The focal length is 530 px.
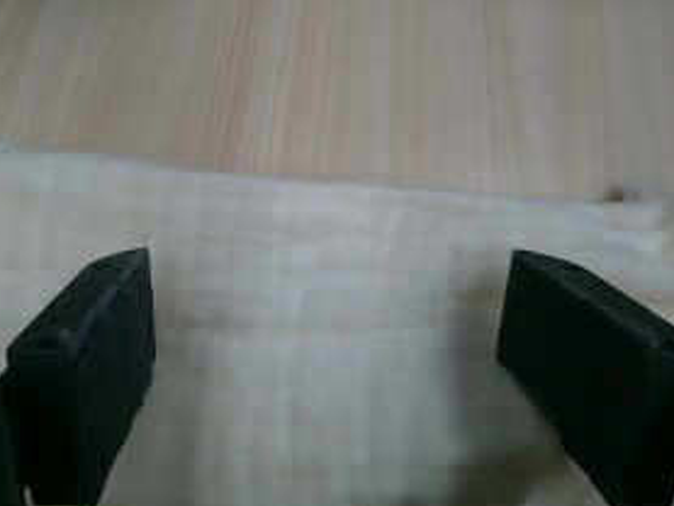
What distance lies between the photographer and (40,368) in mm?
60

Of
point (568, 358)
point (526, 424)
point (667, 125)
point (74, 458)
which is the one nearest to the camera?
point (74, 458)

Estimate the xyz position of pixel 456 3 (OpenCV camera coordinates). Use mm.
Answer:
(36, -76, 165)

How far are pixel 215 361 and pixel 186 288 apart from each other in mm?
18

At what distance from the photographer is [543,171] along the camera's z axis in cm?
14.3

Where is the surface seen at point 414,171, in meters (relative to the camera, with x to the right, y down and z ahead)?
(0.019, -0.021, 0.138)

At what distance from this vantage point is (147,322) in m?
0.088

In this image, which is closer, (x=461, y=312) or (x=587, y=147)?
(x=461, y=312)

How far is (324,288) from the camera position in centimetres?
12.2

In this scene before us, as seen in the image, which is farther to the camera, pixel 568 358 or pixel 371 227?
pixel 371 227

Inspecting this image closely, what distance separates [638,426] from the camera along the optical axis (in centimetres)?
7.2

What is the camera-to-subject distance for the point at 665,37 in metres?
0.168

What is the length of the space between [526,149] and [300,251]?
6.8 cm

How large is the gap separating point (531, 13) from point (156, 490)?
0.544 ft

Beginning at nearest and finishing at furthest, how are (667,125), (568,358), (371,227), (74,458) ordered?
1. (74,458)
2. (568,358)
3. (371,227)
4. (667,125)

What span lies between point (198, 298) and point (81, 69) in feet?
0.252

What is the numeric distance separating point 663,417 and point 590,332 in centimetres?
1.4

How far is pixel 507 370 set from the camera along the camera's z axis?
11.4cm

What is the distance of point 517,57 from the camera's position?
0.519 feet

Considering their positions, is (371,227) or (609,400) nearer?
(609,400)

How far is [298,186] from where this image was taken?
5.20 inches

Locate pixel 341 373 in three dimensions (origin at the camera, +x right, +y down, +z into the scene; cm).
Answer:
(0.1, 2.6, 11.5)

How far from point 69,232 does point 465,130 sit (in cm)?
10.5
